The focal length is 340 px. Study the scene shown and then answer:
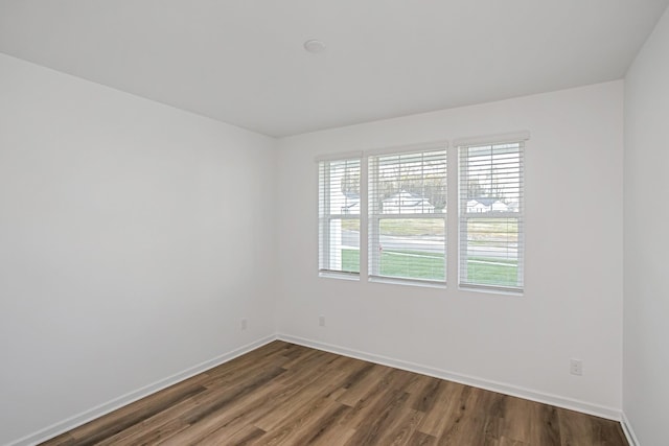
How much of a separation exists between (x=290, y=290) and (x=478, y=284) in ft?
7.29

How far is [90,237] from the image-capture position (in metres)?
2.58

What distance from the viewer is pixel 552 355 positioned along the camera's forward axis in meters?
2.77

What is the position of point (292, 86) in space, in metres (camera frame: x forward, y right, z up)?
(2.68, -0.33, 1.08)

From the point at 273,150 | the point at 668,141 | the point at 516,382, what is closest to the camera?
the point at 668,141

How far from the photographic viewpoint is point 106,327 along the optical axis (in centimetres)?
266

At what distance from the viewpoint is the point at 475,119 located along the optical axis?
3.10 metres

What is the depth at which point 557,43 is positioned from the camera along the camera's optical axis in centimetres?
202

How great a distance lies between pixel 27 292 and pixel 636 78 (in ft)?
13.9

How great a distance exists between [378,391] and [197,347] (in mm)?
1823

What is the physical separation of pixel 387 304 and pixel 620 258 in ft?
6.48

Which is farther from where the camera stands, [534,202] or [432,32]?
[534,202]

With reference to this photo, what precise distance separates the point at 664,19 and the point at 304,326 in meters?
3.91

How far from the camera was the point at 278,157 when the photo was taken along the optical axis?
14.4 ft

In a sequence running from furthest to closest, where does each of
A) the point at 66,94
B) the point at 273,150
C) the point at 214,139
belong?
the point at 273,150
the point at 214,139
the point at 66,94

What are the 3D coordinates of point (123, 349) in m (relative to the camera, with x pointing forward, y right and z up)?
(2.78, -1.72, -1.04)

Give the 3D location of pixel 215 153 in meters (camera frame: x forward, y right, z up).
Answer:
(3.60, -1.26, 0.74)

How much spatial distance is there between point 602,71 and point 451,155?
122 cm

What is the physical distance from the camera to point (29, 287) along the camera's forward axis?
7.46ft

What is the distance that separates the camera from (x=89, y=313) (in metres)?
2.57

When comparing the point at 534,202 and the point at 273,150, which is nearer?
the point at 534,202

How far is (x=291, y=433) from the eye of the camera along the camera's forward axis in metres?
2.40
